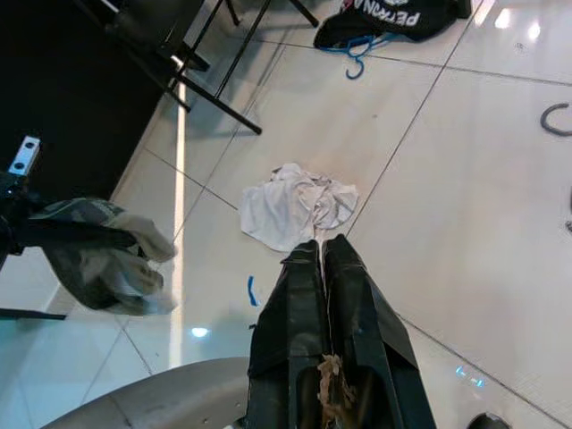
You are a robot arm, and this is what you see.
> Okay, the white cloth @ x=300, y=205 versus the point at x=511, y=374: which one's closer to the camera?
The point at x=511, y=374.
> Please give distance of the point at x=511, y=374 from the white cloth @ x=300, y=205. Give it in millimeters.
535mm.
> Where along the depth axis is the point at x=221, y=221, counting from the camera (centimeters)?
112.1cm.
